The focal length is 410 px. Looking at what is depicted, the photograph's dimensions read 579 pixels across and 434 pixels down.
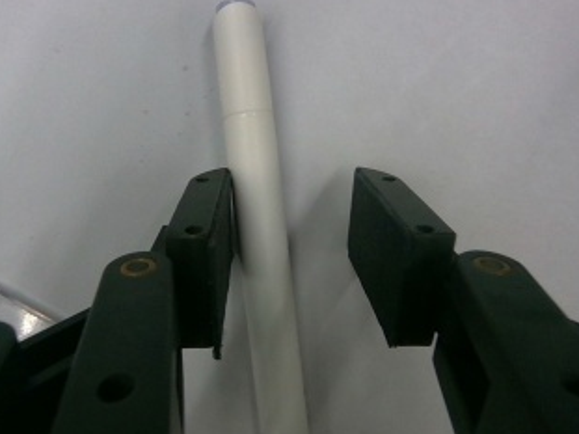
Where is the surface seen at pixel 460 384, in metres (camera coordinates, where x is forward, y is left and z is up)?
(0.071, -0.030, -0.029)

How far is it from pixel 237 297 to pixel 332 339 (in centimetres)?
3.0

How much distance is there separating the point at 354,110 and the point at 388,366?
7.3cm

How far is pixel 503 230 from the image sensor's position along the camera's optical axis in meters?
0.117

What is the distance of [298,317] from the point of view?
0.382ft

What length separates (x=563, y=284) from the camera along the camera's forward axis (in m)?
0.117

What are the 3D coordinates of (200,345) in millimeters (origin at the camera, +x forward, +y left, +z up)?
(76, 17, -25)

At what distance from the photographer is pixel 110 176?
0.375ft

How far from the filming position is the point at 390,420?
117 millimetres

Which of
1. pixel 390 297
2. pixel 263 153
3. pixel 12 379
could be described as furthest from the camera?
pixel 263 153

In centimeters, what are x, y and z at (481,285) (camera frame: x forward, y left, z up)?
(6.9, -3.2, -1.1)

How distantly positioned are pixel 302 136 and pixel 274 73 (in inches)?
0.78

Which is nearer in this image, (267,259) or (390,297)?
(390,297)

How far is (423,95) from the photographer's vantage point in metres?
0.116

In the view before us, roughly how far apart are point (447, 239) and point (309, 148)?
0.174 ft

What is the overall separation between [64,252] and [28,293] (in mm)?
17

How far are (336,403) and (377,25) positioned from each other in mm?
108

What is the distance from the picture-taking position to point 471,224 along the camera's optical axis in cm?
11.7

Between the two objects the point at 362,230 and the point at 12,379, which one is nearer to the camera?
the point at 12,379

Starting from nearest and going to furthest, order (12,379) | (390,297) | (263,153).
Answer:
1. (12,379)
2. (390,297)
3. (263,153)

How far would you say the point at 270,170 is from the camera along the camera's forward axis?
0.105 meters

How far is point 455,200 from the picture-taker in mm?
117

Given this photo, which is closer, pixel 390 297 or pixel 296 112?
pixel 390 297
